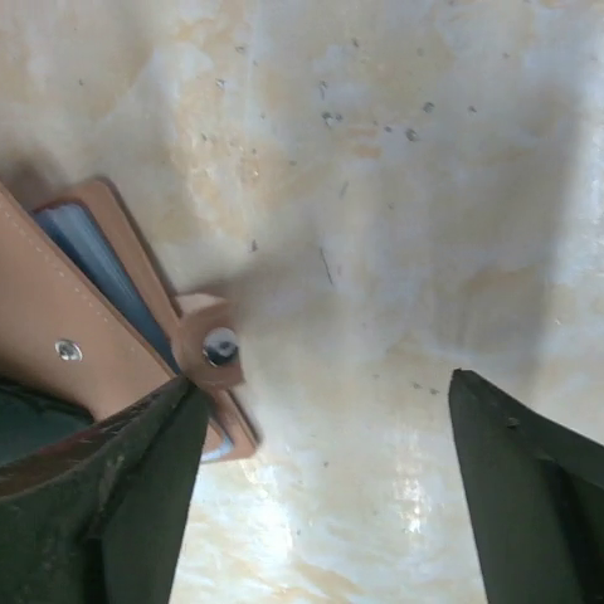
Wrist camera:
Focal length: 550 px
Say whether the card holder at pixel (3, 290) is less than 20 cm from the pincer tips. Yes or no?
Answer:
yes
